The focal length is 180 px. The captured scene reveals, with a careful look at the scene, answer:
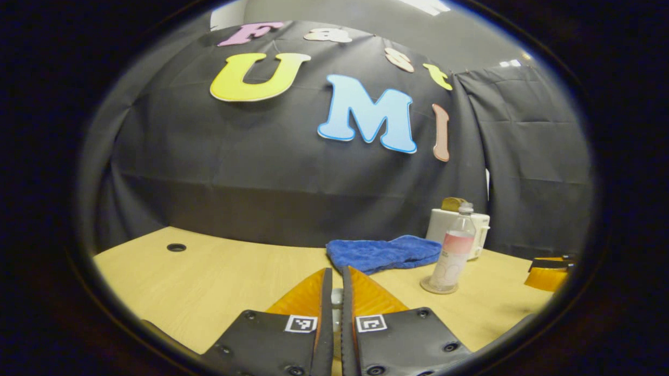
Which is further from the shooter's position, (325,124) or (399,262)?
(325,124)

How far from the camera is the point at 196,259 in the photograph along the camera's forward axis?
0.878ft

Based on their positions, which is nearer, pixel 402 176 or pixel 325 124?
pixel 325 124

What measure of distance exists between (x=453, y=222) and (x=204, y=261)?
54.0 centimetres

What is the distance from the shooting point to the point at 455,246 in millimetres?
246

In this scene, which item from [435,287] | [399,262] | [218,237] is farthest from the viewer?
[218,237]

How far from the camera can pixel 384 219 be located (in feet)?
1.899

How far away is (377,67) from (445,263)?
34.14 inches

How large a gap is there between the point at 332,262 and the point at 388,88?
2.512 feet

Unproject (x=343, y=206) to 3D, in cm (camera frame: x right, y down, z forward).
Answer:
(3.0, 6.6, 54.3)

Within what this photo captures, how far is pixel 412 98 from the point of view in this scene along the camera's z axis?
0.629m

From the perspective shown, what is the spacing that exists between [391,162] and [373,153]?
7.9cm

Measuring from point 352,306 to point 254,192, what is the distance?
47.6 cm

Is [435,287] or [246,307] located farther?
[435,287]

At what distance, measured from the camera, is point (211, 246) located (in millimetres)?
362

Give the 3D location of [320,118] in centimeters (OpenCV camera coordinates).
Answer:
(-4.7, -26.3, 53.0)

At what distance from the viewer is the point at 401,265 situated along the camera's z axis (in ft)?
1.284

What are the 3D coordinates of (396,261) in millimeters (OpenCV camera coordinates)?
(162, 216, 392)

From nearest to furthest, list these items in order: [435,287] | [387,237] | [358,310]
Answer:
1. [358,310]
2. [435,287]
3. [387,237]

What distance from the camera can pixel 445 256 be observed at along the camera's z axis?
0.259 metres

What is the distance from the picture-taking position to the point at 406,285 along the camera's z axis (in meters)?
0.296

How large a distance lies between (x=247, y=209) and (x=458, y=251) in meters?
0.546

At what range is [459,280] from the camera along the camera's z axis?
0.277m
